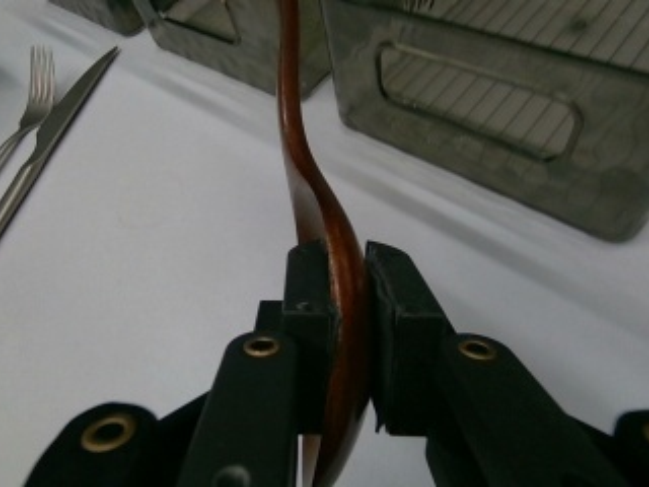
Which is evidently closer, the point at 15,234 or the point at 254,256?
the point at 254,256

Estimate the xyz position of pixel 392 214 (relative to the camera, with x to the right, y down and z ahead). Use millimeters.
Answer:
(32, -14, 210)

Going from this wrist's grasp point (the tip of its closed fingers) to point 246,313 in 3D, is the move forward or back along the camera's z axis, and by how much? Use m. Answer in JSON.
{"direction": "forward", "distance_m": 0.082}

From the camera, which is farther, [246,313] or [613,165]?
[246,313]

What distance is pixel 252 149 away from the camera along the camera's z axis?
250 mm

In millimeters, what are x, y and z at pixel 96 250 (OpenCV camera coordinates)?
(-123, 4, 229)

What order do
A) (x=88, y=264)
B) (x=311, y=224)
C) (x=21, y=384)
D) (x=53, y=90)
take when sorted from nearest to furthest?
(x=311, y=224), (x=21, y=384), (x=88, y=264), (x=53, y=90)

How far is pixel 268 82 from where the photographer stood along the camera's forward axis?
261mm

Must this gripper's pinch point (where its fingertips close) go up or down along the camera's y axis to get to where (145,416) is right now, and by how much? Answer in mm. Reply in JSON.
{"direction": "down", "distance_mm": 17}

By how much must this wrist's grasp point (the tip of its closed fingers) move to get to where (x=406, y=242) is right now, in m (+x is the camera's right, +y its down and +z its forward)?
(0.034, -0.007, 0.088)

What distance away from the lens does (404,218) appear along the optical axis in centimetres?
20.8

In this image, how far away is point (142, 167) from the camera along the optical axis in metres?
0.258

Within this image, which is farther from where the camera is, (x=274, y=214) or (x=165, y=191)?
(x=165, y=191)

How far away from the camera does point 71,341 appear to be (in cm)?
20.2

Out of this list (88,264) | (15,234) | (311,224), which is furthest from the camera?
(15,234)

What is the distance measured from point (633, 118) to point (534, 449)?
130 mm

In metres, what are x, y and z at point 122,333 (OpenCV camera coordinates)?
(-0.094, 0.042, 0.200)

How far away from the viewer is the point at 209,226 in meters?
0.225

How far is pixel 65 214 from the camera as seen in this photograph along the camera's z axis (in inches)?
9.79

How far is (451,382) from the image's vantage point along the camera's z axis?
0.212 feet

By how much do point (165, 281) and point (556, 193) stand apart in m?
0.178

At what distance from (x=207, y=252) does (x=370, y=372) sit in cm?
15.1

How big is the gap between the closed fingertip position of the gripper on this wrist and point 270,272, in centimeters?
9.5

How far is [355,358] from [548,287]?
0.132m

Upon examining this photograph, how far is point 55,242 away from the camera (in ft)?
0.780

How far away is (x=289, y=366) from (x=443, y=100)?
214 millimetres
